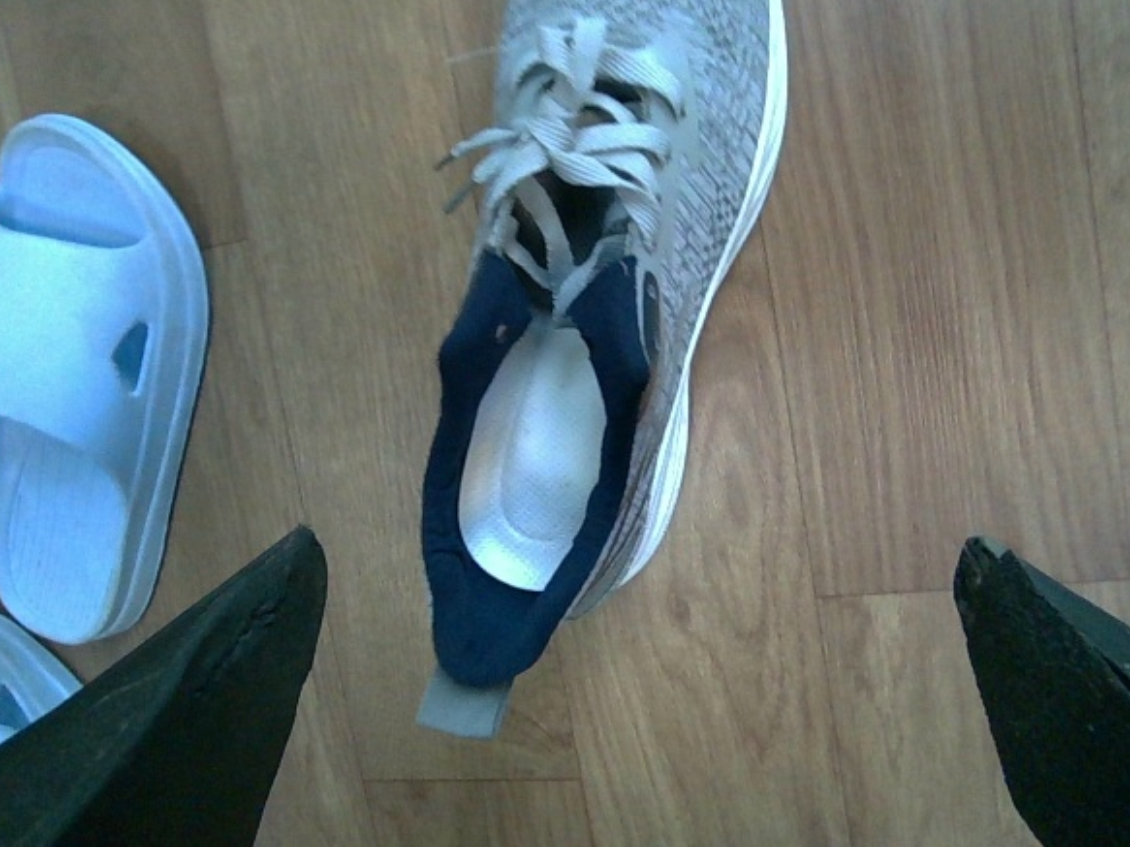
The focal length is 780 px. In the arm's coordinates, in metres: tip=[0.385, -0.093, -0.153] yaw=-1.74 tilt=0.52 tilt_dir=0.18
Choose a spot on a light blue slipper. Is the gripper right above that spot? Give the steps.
Light blue slipper: pixel (68, 384)
Going straight down, the gripper lands at: (678, 438)
Error right in the picture ≈ -0.239 m
Error up in the picture ≈ 0.013 m
Picture right, in the arm's axes = (cos(yaw), sin(yaw)) = (cos(-1.74), sin(-1.74)) = (-0.168, -0.986)
Picture up, in the arm's axes = (-sin(yaw), cos(yaw)) = (0.986, -0.168)
Move = error right × picture right + error up × picture up = -0.239 × (-0.168, -0.986) + 0.013 × (0.986, -0.168) = (0.053, 0.233) m
Goal = tip + move = (0.385, -0.093) + (0.053, 0.233) = (0.438, 0.140) m
Distance to move = √(0.053² + 0.233²) = 0.239 m
Lined up (within 0.02 m)? 0.239 ≥ 0.02, so no
